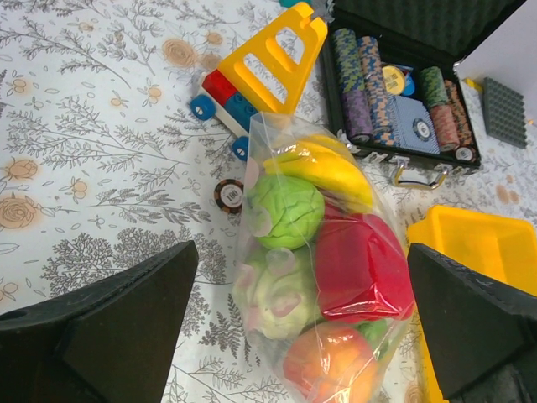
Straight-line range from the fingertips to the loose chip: 262 mm.
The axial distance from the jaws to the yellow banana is 144 mm.
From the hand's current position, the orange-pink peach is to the right.
